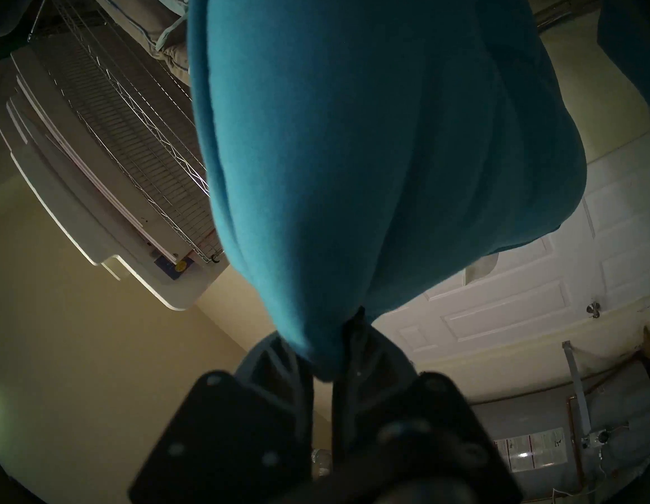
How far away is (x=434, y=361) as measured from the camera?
1635mm

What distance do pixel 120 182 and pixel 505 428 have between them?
2080 mm

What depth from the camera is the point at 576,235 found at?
976 mm

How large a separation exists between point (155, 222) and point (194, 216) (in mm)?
145

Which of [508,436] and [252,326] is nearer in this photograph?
[508,436]

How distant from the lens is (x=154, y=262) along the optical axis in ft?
2.80

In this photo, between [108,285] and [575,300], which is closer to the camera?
[575,300]

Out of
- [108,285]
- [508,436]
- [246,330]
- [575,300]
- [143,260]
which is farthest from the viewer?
[246,330]

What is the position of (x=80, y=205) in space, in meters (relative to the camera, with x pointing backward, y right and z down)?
(-0.739, -0.765, -0.148)

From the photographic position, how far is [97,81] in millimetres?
806

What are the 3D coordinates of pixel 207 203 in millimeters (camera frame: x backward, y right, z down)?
(-1018, -450, -185)

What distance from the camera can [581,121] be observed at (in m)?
0.74

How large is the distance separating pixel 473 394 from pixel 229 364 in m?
1.81

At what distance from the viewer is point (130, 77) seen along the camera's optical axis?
68.3 cm

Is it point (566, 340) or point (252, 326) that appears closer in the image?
point (566, 340)

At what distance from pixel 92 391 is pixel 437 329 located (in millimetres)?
2064

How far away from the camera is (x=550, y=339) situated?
125.3cm

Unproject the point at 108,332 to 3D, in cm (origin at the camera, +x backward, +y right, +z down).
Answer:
(-154.2, -138.0, 50.8)

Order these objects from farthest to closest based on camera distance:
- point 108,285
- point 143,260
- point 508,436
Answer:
point 108,285
point 508,436
point 143,260

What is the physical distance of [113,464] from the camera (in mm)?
1234

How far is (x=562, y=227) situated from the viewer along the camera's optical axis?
98.2cm

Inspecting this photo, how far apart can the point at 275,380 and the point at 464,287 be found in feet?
4.62

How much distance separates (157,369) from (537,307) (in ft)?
7.49
